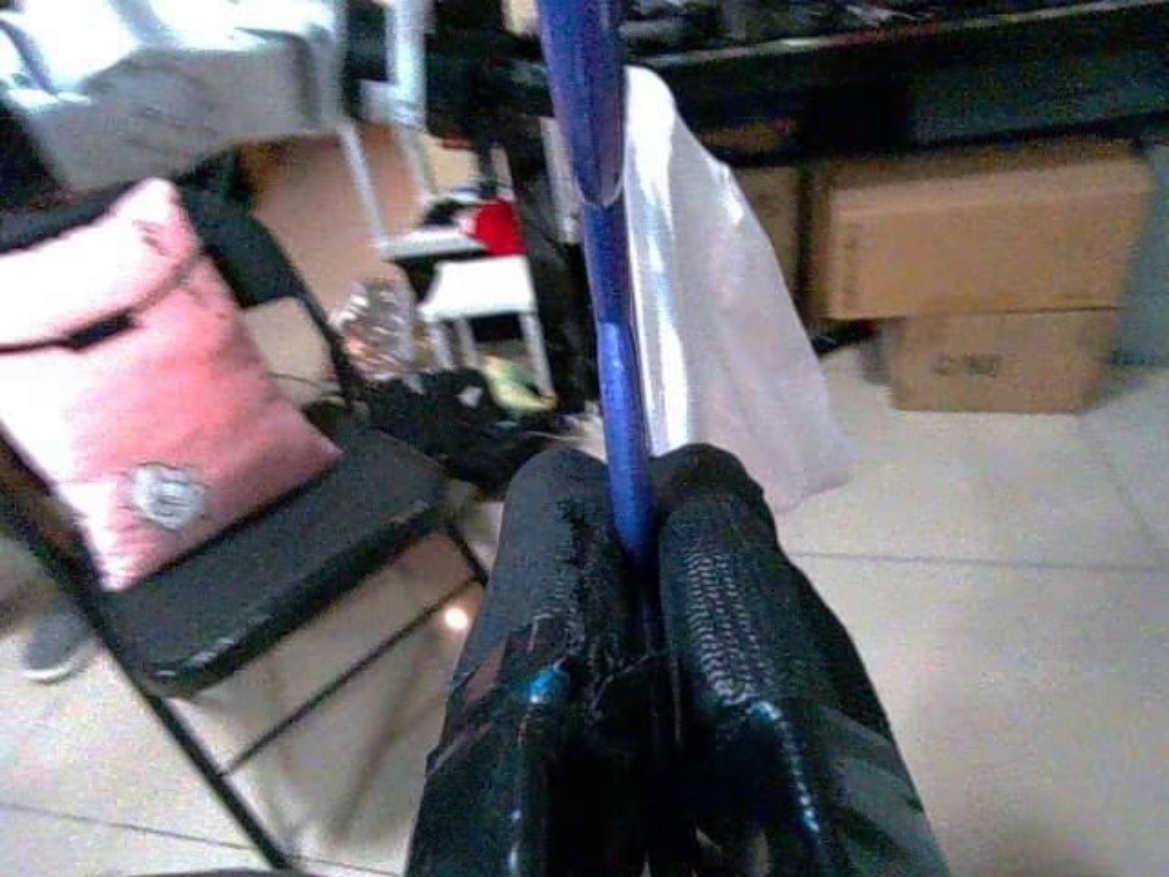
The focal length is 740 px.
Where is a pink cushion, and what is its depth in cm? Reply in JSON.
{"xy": [159, 428], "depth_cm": 84.9}
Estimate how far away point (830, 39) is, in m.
1.062
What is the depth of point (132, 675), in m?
0.771
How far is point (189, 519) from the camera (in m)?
0.860
